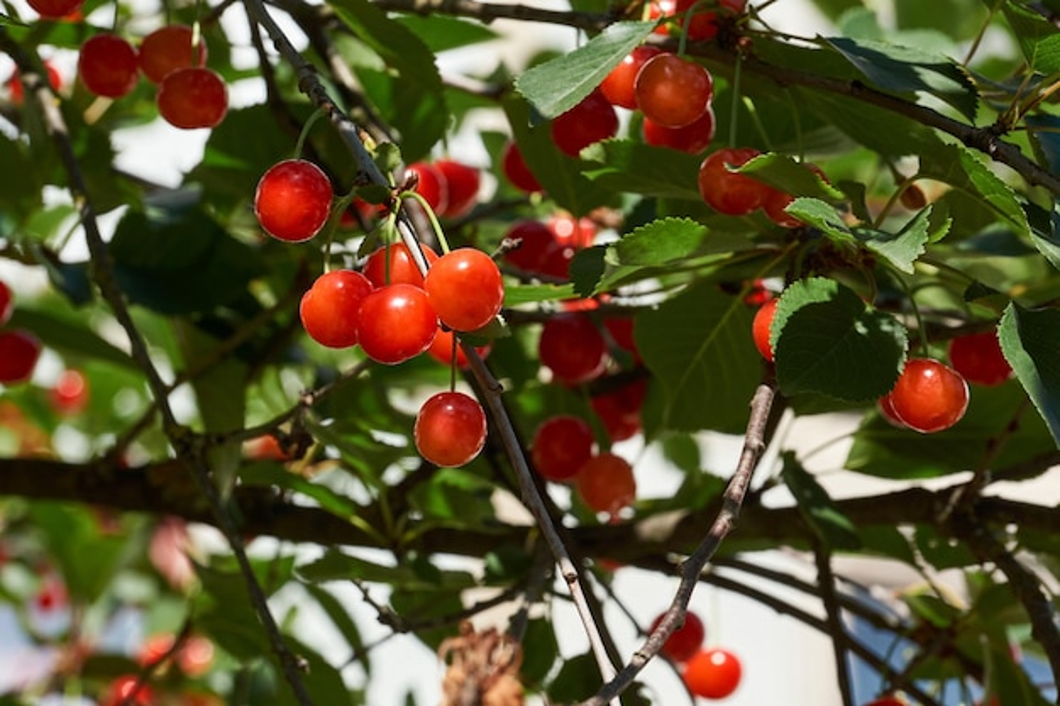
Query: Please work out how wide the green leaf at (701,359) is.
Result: Side to side, the width of the green leaf at (701,359) is about 4.3 centimetres.
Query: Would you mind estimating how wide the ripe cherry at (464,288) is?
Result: For the ripe cherry at (464,288), the width is 1.8 centimetres.
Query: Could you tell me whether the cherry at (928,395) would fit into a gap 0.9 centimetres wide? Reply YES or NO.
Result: NO.
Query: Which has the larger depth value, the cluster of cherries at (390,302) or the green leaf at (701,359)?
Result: Of the cluster of cherries at (390,302) and the green leaf at (701,359), the more distant from the viewpoint is the green leaf.
